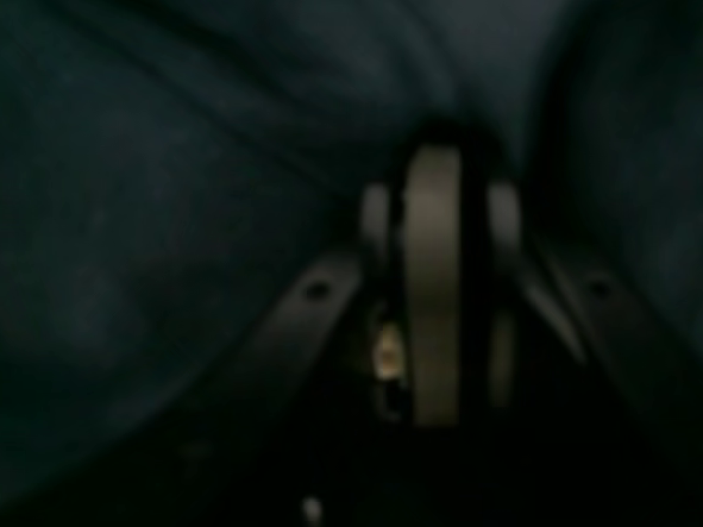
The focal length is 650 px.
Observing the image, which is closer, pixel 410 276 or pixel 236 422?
pixel 236 422

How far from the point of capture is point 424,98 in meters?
0.100

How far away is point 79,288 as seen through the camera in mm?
120

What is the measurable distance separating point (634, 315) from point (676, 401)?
14mm

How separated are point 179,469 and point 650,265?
3.00 inches

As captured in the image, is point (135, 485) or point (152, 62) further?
point (152, 62)

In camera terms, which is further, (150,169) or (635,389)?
(150,169)

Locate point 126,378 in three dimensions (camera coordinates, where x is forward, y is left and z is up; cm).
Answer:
(12.4, 3.8, -2.0)

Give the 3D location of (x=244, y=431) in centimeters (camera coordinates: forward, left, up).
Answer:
(6.4, 0.9, -1.5)

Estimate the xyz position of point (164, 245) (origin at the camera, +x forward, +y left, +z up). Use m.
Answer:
(0.117, 0.031, 0.003)

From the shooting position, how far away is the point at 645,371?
64 mm

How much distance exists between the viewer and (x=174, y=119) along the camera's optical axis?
11.2cm

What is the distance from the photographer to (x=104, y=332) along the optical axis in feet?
0.401

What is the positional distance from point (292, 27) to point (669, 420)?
0.257 ft

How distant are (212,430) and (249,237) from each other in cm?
5.4

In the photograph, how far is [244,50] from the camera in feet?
0.353

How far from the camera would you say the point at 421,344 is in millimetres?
93

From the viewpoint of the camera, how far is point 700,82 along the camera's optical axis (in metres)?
0.095

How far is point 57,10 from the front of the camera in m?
0.110

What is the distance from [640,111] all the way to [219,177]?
7.0cm

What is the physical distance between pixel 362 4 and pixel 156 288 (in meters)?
0.059
